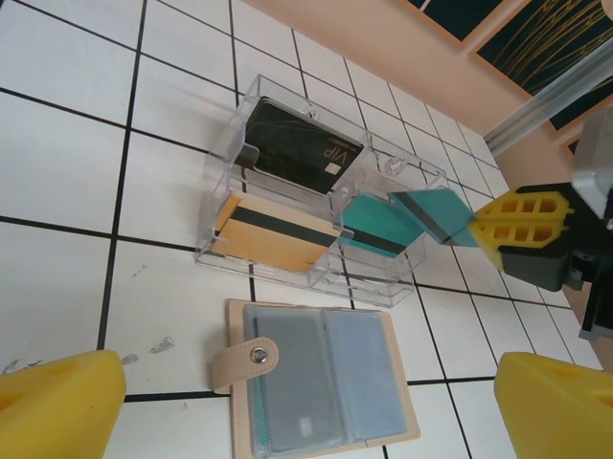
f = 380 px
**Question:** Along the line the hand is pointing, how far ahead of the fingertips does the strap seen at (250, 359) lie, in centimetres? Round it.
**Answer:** 10 centimetres

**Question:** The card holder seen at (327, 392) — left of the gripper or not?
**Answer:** no

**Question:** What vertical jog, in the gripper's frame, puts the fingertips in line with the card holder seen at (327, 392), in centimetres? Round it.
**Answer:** down by 15 centimetres

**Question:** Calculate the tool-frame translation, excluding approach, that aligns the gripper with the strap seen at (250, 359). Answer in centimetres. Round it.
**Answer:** left by 3 centimetres and down by 10 centimetres

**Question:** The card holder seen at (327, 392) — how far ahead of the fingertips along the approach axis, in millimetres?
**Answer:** 123 millimetres

